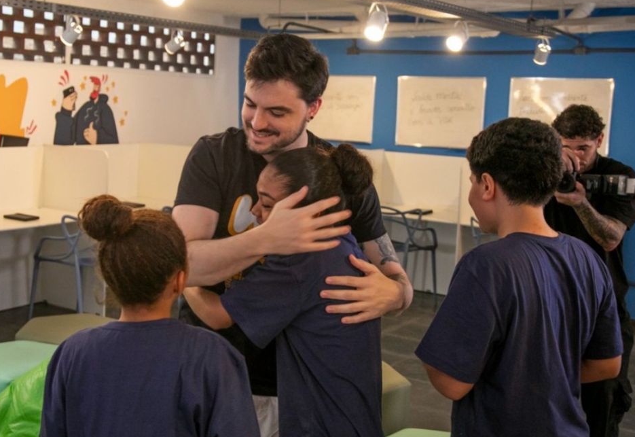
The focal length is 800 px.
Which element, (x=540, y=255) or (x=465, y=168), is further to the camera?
(x=465, y=168)

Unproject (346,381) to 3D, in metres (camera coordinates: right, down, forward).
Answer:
(0.06, 0.32, 1.56)

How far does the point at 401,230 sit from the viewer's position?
730 centimetres

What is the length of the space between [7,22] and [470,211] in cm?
398

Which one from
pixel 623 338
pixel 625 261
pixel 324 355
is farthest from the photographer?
pixel 625 261

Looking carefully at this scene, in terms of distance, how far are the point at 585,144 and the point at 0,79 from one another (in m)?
4.79

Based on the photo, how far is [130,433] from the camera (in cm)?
138

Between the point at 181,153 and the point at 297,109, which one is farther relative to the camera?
the point at 181,153

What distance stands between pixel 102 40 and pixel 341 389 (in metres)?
6.04

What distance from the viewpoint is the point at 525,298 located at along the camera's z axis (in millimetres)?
1525

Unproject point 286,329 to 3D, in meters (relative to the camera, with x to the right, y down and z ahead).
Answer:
(-0.06, 0.22, 1.59)

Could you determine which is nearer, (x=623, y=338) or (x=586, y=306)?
(x=586, y=306)

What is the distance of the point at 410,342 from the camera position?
18.5 ft

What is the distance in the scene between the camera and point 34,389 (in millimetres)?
2606

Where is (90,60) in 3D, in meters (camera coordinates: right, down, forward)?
(-1.96, -1.36, 6.85)

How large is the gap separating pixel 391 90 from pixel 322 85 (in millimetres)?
6023

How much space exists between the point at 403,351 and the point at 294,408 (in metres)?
3.95

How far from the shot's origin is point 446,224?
712cm

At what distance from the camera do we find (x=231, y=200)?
178 centimetres

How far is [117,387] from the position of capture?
1377 mm

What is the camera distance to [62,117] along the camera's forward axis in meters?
6.62

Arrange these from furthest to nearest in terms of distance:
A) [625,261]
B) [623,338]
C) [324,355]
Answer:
[625,261]
[623,338]
[324,355]

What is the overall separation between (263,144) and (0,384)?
1.85 metres
